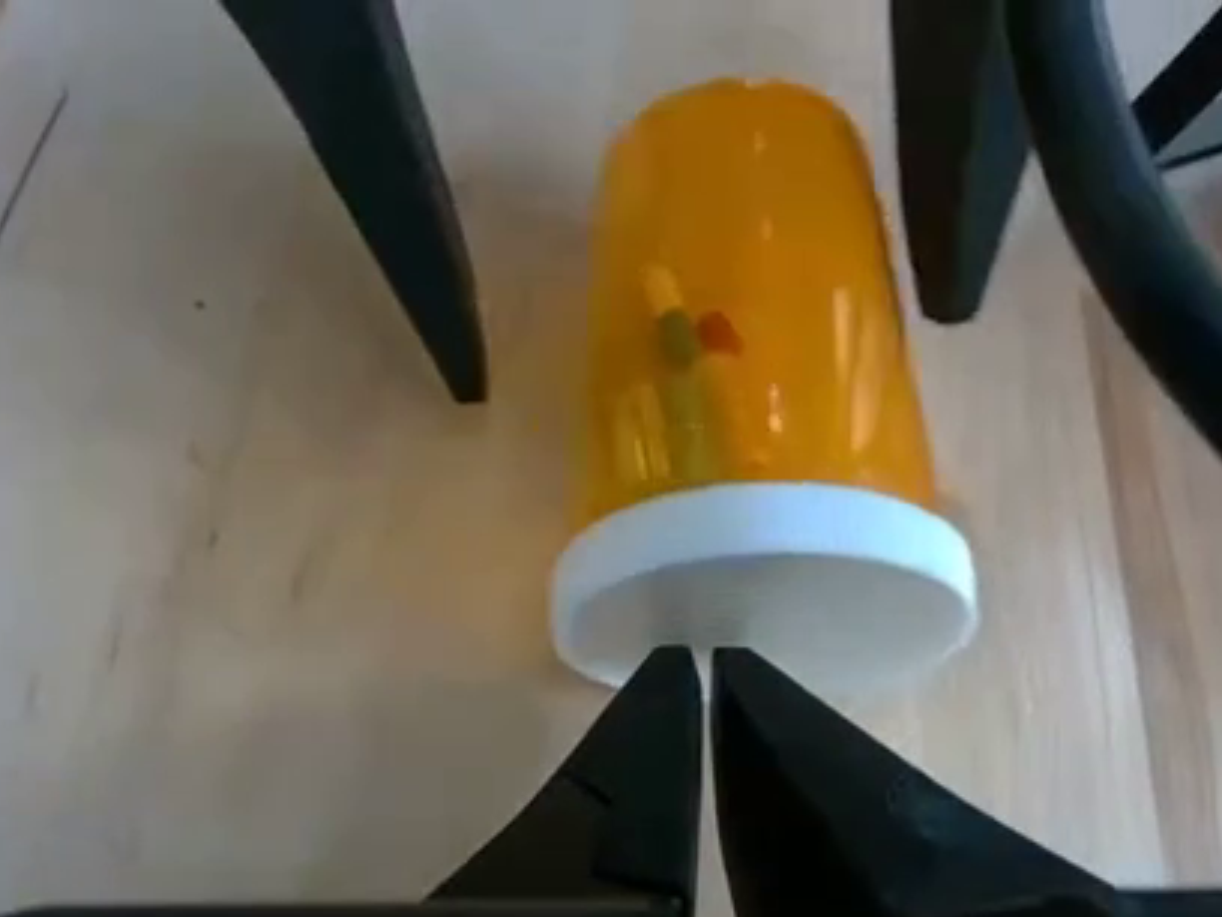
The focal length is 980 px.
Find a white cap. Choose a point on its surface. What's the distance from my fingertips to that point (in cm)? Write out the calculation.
Where the fingertips would meet: pixel (720, 698), depth ≈ 10.9 cm
White cap: pixel (798, 570), depth ≈ 8.9 cm
Ahead = object depth - fingertip depth = 8.9 - 10.9 = -2.0 cm
Right of the fingertips ≈ 0.5 cm
Down from the fingertips ≈ -1.5 cm
Total distance = √(ahead² + right² + down²) = √((-2.0)² + 0.5² + (-1.5)²) = 2.5 cm
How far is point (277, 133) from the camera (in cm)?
14.1
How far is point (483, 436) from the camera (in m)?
0.13
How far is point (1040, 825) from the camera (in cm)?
13.1
